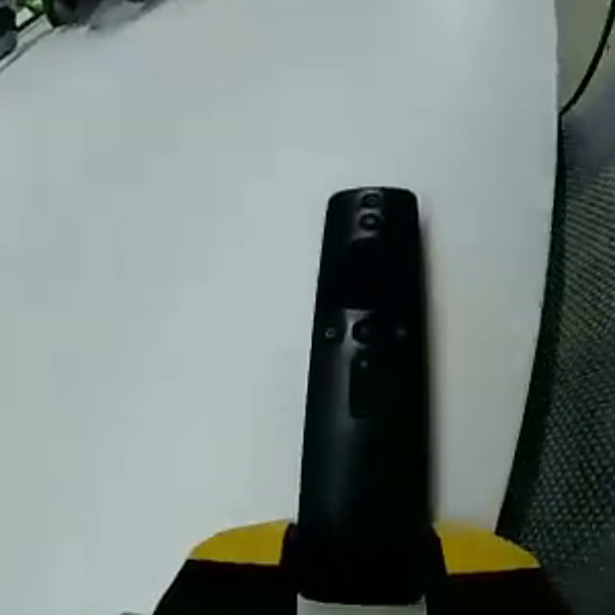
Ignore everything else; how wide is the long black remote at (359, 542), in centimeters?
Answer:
The long black remote at (359, 542): about 4 cm.
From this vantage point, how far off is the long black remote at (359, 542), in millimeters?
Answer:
103 mm, roughly.
